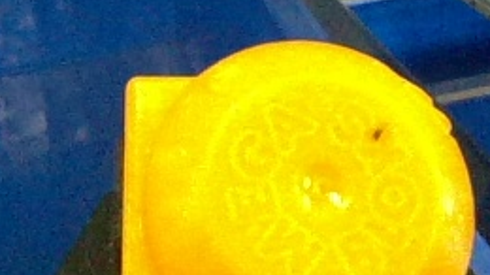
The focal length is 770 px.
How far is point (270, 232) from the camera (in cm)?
6.3
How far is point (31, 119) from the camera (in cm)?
60.2
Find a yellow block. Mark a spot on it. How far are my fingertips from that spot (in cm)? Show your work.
Where the fingertips would meet: at (242, 223), depth ~ 10.0 cm
Yellow block: at (302, 225), depth ~ 6.4 cm
Ahead = object depth - fingertip depth = 6.4 - 10.0 = -3.6 cm
Right of the fingertips ~ 0.2 cm
Down from the fingertips ~ -0.8 cm
Total distance = sqrt(ahead**2 + right**2 + down**2) = sqrt((-3.6)**2 + 0.2**2 + (-0.8)**2) = 3.7 cm
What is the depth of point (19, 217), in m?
0.516
